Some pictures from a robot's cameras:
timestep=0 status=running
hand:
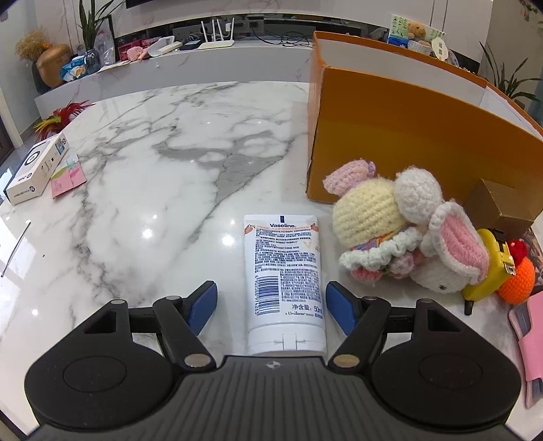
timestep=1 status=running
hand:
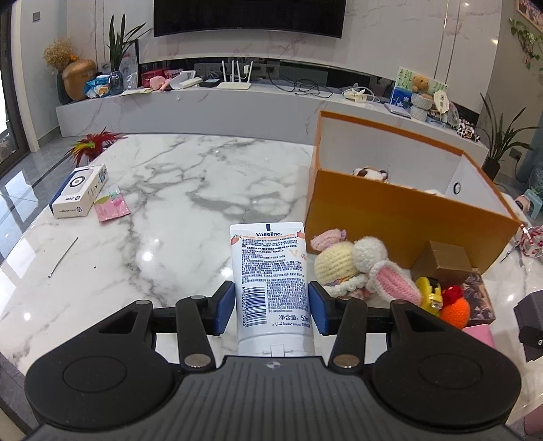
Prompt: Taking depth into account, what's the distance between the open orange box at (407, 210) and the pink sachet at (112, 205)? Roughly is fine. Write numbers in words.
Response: forty-two centimetres

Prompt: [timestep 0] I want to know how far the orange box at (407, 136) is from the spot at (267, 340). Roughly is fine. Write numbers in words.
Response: sixteen centimetres

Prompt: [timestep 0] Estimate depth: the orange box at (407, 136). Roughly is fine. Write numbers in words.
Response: fifteen centimetres

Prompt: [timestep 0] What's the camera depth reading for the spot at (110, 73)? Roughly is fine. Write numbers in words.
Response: one hundred fourteen centimetres

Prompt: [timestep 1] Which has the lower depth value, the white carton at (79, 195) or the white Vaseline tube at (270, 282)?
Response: the white Vaseline tube

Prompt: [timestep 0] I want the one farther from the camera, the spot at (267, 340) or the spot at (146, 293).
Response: the spot at (146, 293)

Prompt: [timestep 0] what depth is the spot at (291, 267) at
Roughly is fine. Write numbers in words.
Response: fifteen centimetres

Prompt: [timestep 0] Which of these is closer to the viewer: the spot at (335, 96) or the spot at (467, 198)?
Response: the spot at (335, 96)

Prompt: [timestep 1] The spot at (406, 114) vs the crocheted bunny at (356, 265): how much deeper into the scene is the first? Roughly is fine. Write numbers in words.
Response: one hundred eleven centimetres

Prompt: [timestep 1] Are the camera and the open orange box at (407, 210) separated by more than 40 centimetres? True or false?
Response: false

